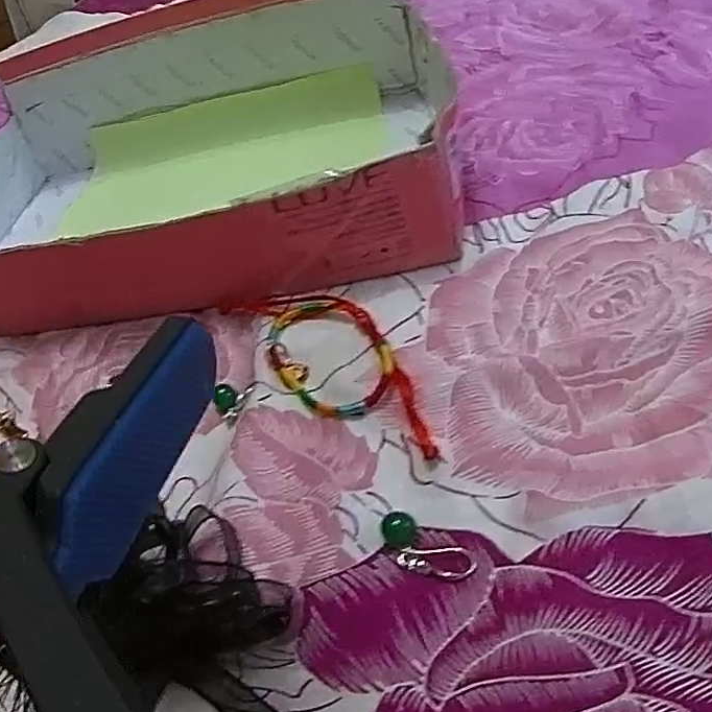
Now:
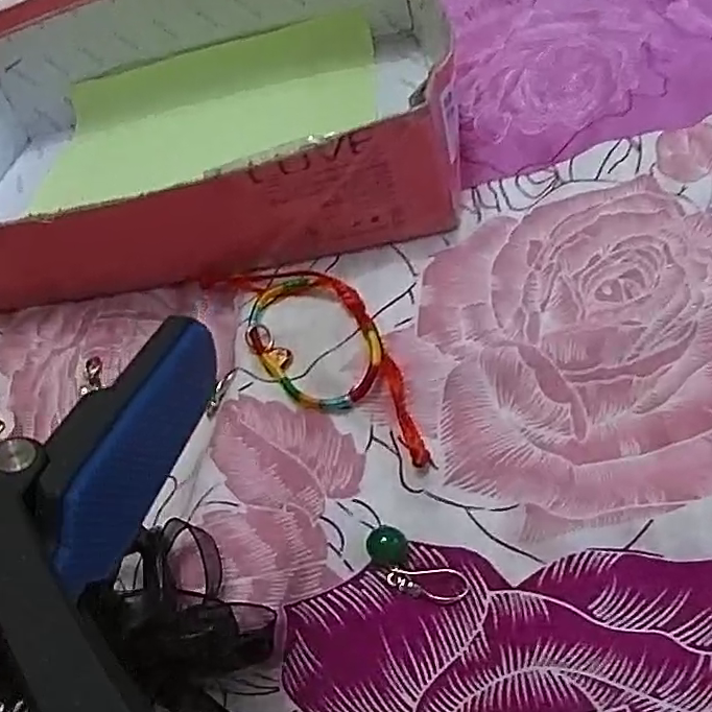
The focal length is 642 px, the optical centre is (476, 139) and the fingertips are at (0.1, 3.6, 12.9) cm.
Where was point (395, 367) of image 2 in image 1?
[405, 377]
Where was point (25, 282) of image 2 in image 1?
[49, 305]
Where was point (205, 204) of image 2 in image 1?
[228, 231]
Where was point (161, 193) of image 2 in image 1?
[187, 220]
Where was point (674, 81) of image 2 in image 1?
[661, 126]
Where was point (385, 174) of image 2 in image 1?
[395, 209]
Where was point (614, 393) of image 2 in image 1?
[606, 394]
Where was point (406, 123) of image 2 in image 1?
[415, 160]
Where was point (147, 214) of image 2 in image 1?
[171, 240]
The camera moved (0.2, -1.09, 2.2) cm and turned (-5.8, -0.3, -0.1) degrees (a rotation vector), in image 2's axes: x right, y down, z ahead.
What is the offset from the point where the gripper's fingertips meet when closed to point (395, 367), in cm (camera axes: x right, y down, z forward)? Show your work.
Same point in image 1: (405, 377)
Lens distortion: small
With the camera's turn undone = (405, 377) rotated by (5.8, 0.3, 0.1) degrees = (410, 305)
Disparity in y = 305 - 367 = -62 px
Pixels from centre = 305 - 139 = 166 px
Depth = (focal length * move down - pixels from centre * move ahead) / disparity = (642 * (-1.09) - 166 * 2.2) / (-62) = (-699.78 - 365.2) / (-62) = -1064.98 / (-62) = 17.2 cm
Right of the camera: about -2.3 cm
Down from the camera: about 6.4 cm
Offset = (right, down, depth) - fingertips = (-2.3, 6.4, 17.2) - (0.1, 3.6, 12.9) = (-2.4, 2.8, 4.3) cm
Between the fingers? no
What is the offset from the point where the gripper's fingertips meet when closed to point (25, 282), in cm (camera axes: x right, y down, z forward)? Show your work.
Same point in image 1: (49, 305)
Lens distortion: too large to triangulate
Estimated depth: about 21.2 cm
Right of the camera: about -18.6 cm
Down from the camera: about 5.9 cm
Offset = (right, down, depth) - fingertips = (-18.6, 5.9, 21.2) - (0.1, 3.6, 12.9) = (-18.7, 2.3, 8.3) cm
Between the fingers? no
